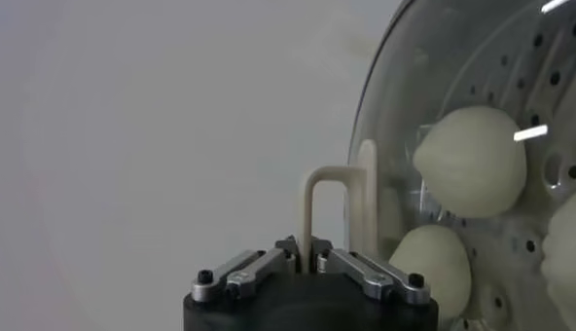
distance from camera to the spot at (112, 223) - 51.5cm
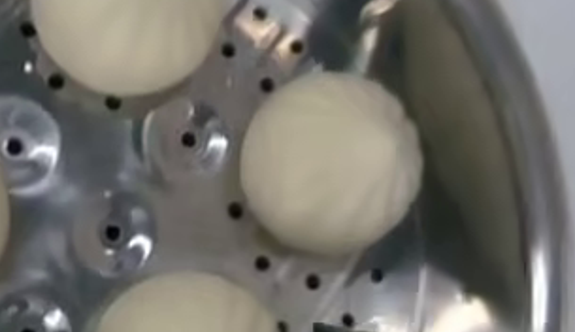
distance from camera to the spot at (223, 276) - 25.4cm
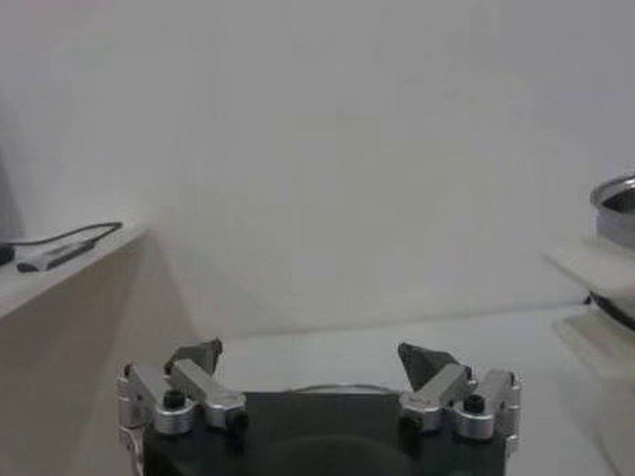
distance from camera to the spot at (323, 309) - 68.1cm
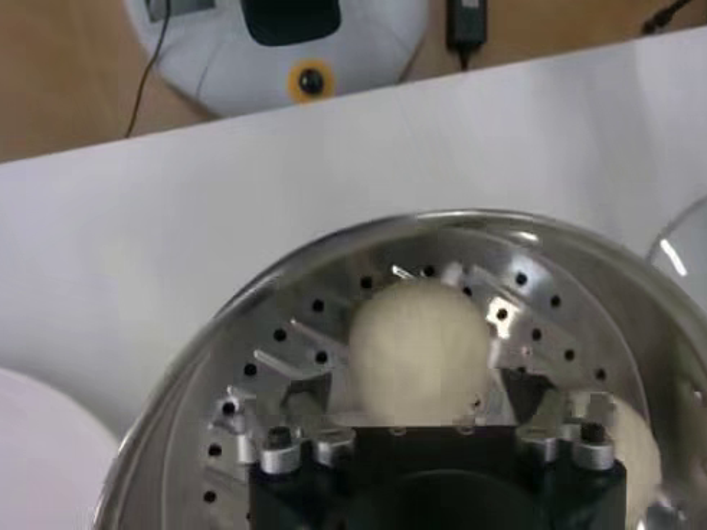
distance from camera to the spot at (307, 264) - 18.3cm
